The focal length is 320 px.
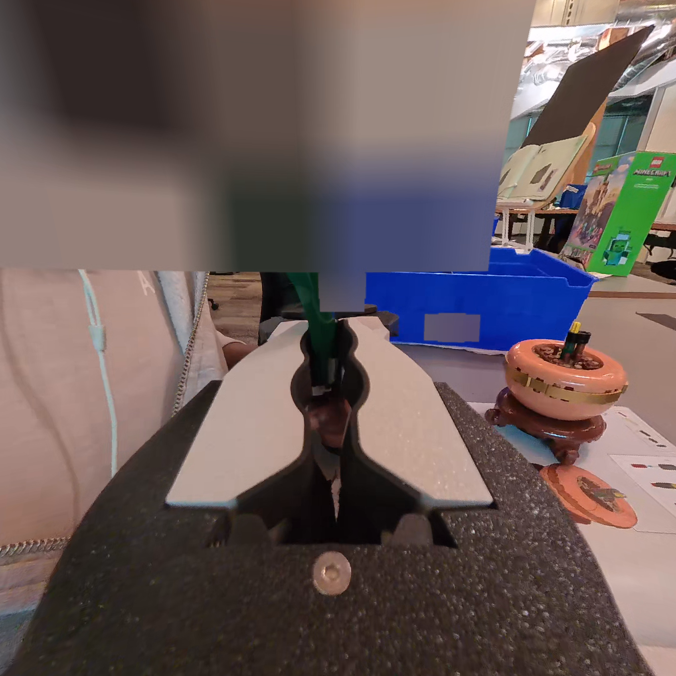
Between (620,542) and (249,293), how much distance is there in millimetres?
3515

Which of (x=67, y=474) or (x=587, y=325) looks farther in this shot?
(x=587, y=325)

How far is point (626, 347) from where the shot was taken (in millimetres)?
449

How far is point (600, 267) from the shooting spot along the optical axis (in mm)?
812

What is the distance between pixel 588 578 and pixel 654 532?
0.22 meters

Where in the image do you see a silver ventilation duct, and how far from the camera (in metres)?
(647, 13), 3.498 metres

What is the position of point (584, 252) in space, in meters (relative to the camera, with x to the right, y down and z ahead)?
(0.634, -0.216, 0.849)

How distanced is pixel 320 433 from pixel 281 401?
0.17m

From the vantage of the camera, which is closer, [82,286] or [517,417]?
[82,286]

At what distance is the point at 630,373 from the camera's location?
1.251 ft

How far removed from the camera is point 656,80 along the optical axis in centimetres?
457.9

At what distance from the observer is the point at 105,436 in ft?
0.50

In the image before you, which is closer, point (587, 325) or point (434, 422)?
point (434, 422)

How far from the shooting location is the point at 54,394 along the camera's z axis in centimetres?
13.1

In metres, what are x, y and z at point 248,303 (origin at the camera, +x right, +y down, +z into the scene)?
(-0.879, -0.318, 3.140)

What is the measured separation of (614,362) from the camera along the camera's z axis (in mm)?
253

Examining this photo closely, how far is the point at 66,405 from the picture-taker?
0.14 metres

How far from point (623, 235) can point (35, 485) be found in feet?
3.50
